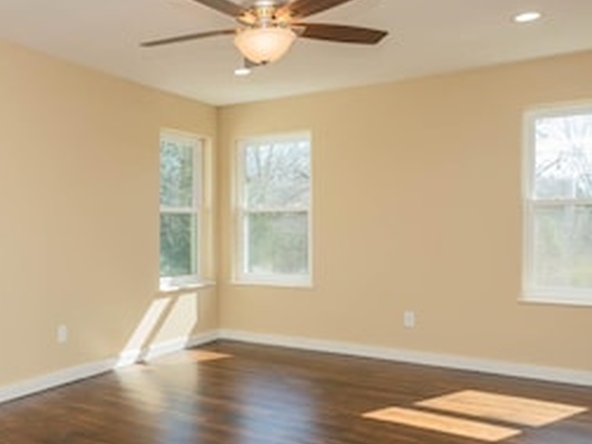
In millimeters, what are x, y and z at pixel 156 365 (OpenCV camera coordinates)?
(-1230, 1237, 5219)

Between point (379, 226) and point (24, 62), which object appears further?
point (379, 226)

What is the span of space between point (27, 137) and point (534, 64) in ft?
12.8

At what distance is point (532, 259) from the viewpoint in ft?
17.6

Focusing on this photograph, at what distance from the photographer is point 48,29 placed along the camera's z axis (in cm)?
374

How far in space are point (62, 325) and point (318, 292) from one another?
253 cm

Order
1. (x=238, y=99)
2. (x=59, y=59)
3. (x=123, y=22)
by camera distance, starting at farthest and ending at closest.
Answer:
1. (x=238, y=99)
2. (x=59, y=59)
3. (x=123, y=22)

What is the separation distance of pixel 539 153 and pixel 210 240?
3.04 m

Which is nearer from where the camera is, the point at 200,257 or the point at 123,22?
the point at 123,22

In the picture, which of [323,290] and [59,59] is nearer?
[59,59]

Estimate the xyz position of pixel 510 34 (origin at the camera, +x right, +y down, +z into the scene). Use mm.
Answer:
(1347, -1245, 4547)

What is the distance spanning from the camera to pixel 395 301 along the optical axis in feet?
18.9

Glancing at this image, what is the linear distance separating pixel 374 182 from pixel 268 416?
2.61 meters

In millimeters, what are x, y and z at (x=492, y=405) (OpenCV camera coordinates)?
(1227, 1213, 4484)

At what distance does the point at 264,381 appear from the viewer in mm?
4796

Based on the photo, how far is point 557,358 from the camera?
526 cm

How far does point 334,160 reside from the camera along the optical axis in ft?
19.6

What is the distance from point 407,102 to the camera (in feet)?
18.7

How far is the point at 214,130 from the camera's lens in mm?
6472

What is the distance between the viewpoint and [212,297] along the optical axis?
21.2ft

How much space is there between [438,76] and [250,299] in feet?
8.93

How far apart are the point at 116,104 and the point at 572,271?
3.80 metres

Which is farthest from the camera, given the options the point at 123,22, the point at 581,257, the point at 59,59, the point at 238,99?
the point at 238,99
